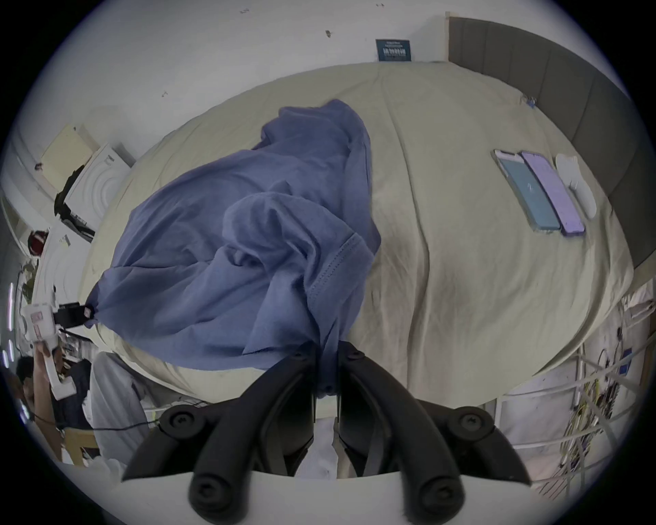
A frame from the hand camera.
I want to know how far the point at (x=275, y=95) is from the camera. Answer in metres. 0.432 metres.
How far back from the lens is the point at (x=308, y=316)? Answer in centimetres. 12.5 centimetres.
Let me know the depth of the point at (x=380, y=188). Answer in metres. 0.201 metres.
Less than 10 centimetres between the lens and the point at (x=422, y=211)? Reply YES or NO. NO.
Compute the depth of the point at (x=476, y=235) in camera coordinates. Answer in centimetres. 15.7 centimetres.
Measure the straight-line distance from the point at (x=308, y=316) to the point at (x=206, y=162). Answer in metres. 0.395 metres.
